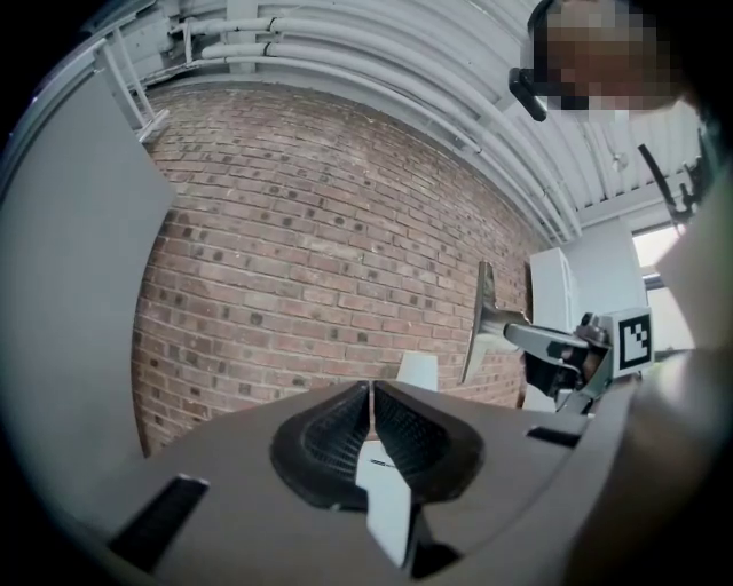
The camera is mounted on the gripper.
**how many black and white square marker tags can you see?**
there's one marker tag, on the right side.

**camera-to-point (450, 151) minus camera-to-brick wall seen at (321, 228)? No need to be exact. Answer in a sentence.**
The distance from the camera to point (450, 151) exceeds that to the brick wall seen at (321, 228) by 16 inches.

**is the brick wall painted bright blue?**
no, the bricks are a reddish brown.

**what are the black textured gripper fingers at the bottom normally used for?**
gripping and holding objects

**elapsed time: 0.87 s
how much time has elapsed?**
0.87 s

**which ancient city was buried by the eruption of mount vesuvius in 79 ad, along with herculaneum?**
pompeii was buried by that eruption.

